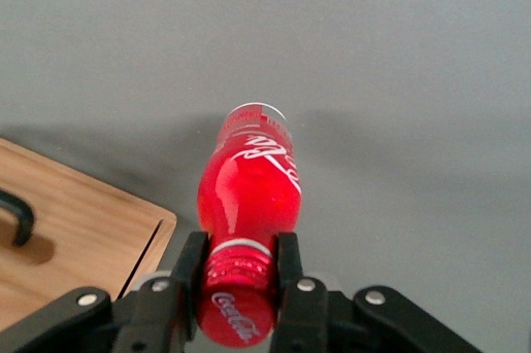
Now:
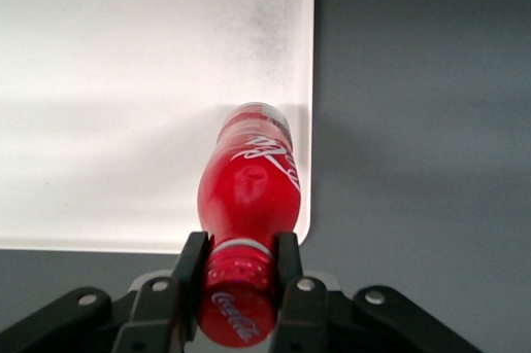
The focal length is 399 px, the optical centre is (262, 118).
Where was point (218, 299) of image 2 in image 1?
moved
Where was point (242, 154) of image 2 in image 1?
moved
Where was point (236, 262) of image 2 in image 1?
moved
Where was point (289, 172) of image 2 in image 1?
moved
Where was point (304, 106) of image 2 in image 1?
out of view
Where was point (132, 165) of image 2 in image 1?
out of view
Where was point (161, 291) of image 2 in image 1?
on the gripper
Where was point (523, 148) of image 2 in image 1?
out of view
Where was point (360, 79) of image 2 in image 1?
out of view
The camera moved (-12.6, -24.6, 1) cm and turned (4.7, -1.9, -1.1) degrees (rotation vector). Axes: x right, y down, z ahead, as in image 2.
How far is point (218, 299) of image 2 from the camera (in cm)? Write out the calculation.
In image 1: it moved, so can't triangulate
Depth ~ 12.2 cm
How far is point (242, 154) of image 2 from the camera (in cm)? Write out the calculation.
In image 1: it moved, so can't triangulate
Depth ~ 18.7 cm
